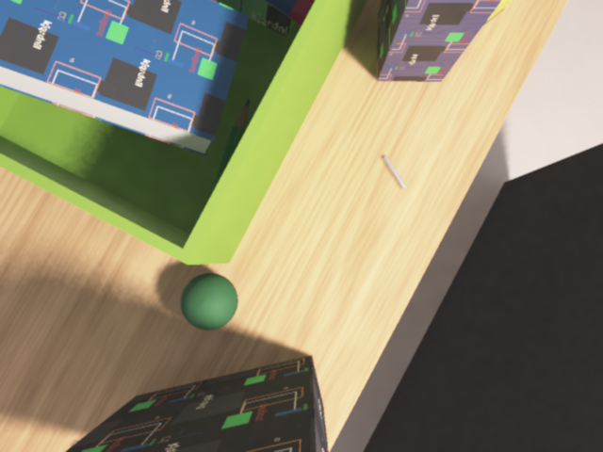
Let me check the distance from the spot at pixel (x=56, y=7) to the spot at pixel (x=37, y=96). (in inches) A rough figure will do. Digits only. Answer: 3
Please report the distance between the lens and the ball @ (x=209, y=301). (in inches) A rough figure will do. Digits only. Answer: 17
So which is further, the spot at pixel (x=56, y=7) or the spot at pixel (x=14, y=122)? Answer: spot at pixel (x=14, y=122)
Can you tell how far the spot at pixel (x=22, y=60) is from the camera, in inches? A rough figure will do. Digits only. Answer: 13
